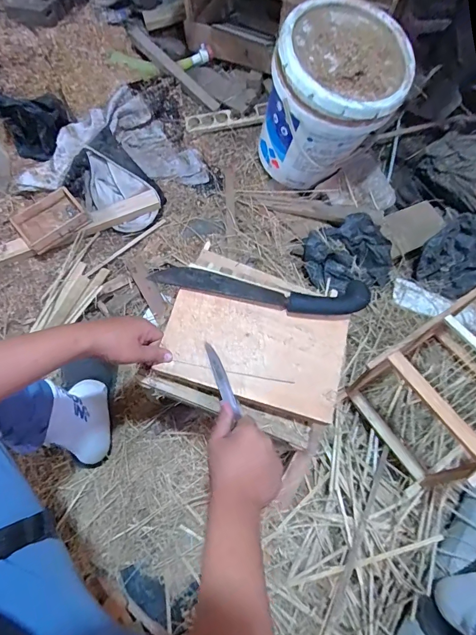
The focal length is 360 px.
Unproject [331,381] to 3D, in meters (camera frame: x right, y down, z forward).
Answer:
(0.148, 0.101, 0.576)

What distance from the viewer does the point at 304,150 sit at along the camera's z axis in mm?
899

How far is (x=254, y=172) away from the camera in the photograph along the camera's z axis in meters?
1.077

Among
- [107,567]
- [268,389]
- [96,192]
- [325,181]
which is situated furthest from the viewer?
[325,181]

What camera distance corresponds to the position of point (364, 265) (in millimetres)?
956

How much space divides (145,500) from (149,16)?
144.4 centimetres

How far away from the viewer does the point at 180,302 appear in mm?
583

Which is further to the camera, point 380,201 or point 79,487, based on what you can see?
point 380,201

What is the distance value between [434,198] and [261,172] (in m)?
0.493

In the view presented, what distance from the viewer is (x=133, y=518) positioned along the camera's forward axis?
69.4 centimetres

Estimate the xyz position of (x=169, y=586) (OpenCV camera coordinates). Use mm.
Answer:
(-127, 500, 676)

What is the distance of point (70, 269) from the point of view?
35.10 inches

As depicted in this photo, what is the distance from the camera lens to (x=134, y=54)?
1121 millimetres

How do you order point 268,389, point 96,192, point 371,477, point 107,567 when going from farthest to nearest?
1. point 96,192
2. point 371,477
3. point 107,567
4. point 268,389

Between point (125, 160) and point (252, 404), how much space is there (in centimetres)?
71.4

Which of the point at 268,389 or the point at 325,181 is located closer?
the point at 268,389

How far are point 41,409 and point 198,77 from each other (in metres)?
1.106

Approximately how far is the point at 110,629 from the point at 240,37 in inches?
55.97

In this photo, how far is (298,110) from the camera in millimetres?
793

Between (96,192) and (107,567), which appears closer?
(107,567)

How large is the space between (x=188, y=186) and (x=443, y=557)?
100.2 cm

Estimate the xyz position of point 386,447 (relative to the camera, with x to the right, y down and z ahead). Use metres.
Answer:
(0.307, 0.269, 0.760)

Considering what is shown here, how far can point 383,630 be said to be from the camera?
2.137 feet
